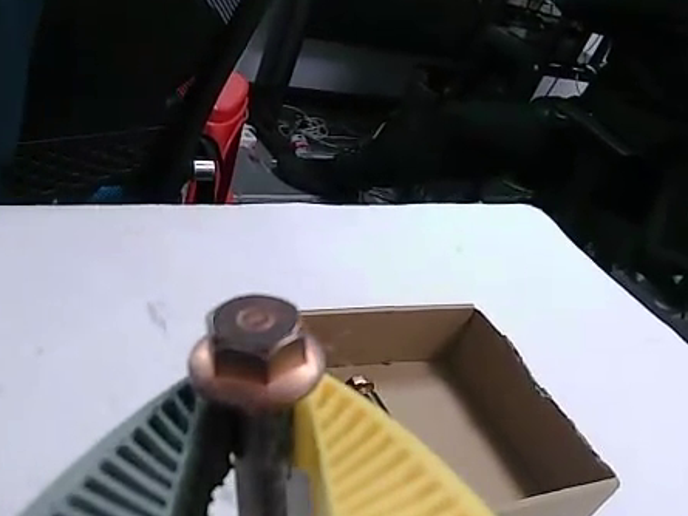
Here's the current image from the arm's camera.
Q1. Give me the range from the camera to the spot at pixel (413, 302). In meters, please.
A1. about 0.56 m

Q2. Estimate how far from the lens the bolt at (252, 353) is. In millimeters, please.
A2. about 105 mm

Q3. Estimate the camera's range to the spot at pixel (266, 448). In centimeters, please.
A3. about 12 cm

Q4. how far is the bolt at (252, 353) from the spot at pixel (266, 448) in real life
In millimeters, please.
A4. about 21 mm

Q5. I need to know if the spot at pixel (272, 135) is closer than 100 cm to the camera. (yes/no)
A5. no

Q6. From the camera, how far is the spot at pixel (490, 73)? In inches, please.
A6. about 88 in

